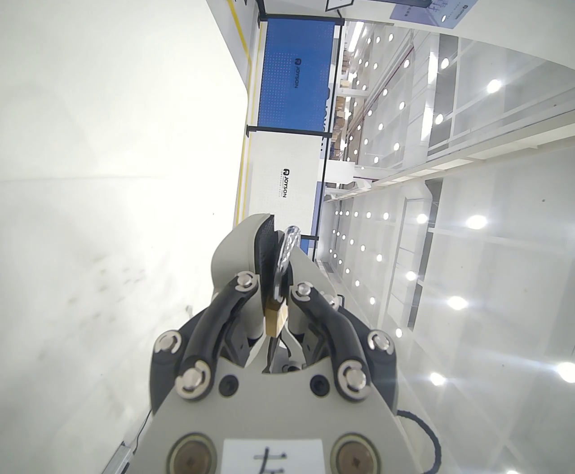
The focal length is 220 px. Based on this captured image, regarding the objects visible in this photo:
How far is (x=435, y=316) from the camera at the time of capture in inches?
217.15

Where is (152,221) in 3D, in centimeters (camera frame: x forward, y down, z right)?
(25.2, -1.9, -15.2)

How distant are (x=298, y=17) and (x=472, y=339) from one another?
696.7 cm

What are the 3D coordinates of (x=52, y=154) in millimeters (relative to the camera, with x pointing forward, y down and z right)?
(133, -56, -153)

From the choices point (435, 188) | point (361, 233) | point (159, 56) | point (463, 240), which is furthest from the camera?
point (361, 233)

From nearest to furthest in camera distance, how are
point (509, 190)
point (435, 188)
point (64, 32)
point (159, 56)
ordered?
1. point (64, 32)
2. point (159, 56)
3. point (509, 190)
4. point (435, 188)

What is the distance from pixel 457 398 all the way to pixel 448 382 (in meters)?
0.389

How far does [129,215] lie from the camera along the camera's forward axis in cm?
21.5

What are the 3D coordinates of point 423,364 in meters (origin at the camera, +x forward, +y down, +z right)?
(5.831, 3.630, 4.077)

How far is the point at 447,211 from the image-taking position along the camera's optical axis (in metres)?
5.216

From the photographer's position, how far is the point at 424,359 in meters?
5.802

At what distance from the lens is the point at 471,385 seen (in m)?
4.549

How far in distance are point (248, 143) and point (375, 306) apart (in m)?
7.011

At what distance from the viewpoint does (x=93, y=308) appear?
0.184 meters

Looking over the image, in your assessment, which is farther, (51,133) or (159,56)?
(159,56)

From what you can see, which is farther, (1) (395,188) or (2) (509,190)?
(1) (395,188)

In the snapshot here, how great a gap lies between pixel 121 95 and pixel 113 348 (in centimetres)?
24.8

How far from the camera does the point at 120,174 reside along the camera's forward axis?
0.195 metres

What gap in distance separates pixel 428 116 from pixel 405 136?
2.461 feet

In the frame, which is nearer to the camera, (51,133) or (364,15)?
(51,133)

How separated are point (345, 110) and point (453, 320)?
7.221 metres

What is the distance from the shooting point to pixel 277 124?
293.2cm

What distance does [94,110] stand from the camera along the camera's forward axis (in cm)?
15.6
